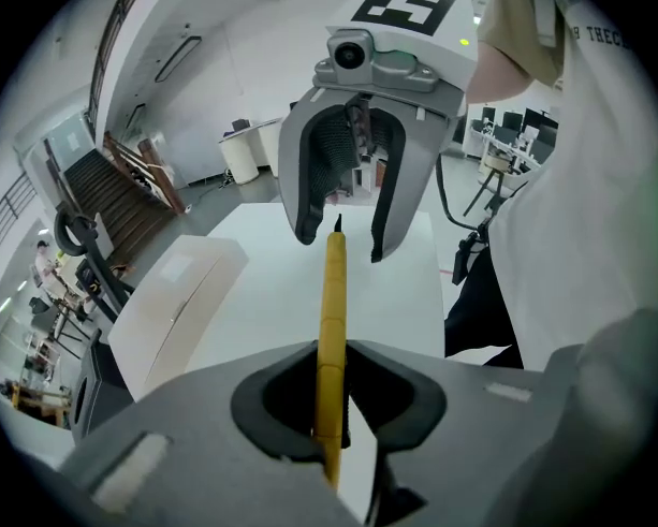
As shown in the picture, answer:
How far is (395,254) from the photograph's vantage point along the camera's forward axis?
276 millimetres

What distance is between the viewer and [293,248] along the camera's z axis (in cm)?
32.3

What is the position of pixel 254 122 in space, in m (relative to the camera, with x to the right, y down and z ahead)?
(-1.130, -2.133, 1.858)

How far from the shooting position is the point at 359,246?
0.302 m

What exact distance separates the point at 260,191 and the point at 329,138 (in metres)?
2.161

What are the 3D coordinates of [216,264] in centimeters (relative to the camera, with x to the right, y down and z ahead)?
(-18.8, 0.2, 23.9)

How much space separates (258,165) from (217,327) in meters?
3.053

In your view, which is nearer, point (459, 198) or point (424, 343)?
point (424, 343)

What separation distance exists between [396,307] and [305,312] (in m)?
0.132

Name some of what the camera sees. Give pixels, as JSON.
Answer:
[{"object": "knife", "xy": [333, 302]}]

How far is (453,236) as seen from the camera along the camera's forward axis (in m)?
1.223

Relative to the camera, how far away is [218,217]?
5.409ft

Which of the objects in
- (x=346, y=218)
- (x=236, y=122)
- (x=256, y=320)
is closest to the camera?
(x=256, y=320)

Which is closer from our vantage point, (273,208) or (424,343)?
(424,343)

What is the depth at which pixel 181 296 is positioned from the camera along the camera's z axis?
0.199 meters

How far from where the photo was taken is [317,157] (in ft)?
0.336

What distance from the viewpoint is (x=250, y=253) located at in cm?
33.0

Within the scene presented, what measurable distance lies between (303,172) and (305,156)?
0.038 feet
